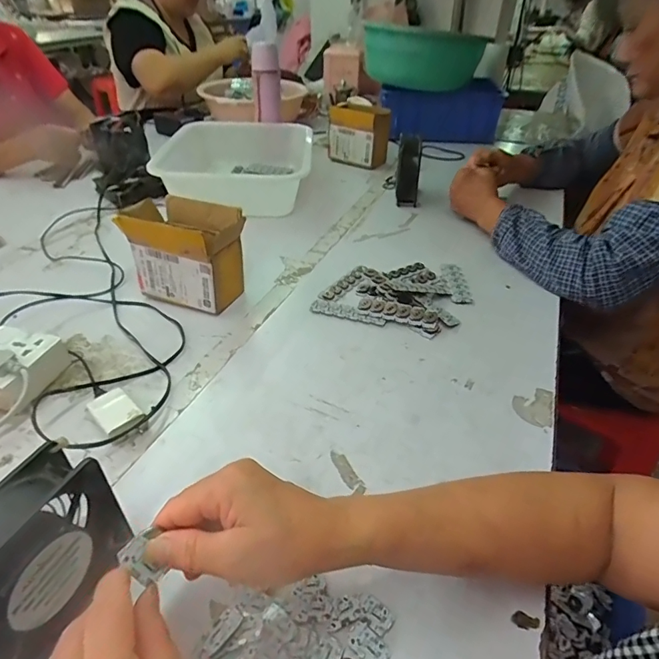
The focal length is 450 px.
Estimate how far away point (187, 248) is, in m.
0.587
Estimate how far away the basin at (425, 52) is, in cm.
119.8
